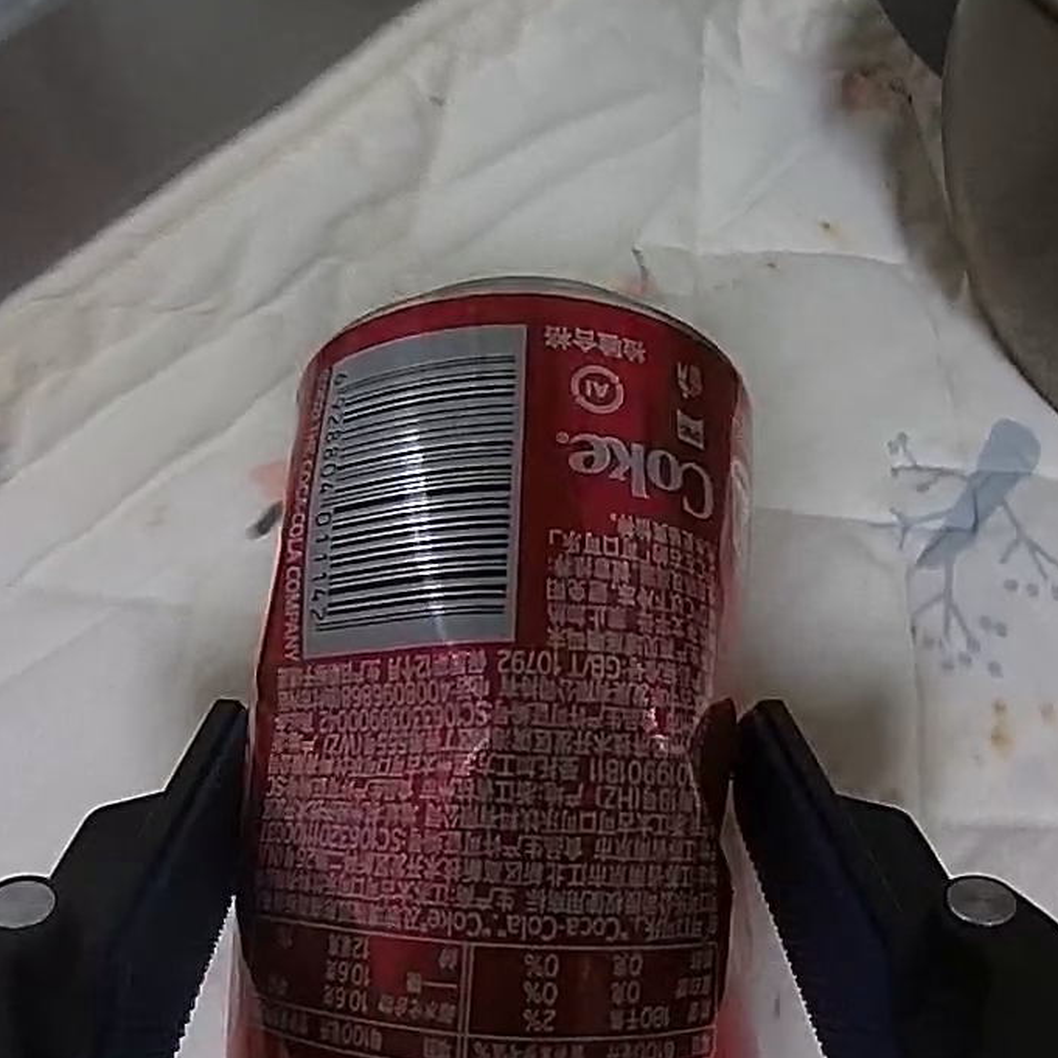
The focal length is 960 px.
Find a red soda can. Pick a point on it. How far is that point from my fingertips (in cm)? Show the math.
Where the fingertips would meet: pixel (497, 740), depth ≈ 12.9 cm
Red soda can: pixel (490, 1051), depth ≈ 7.8 cm
Ahead = object depth - fingertip depth = 7.8 - 12.9 = -5.1 cm
Right of the fingertips ≈ -0.1 cm
Down from the fingertips ≈ 1.7 cm
Total distance = √(ahead² + right² + down²) = √((-5.1)² + (-0.1)² + 1.7²) = 5.4 cm
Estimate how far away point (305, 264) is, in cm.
22.5
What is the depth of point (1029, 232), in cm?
17.6
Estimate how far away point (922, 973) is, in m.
0.065
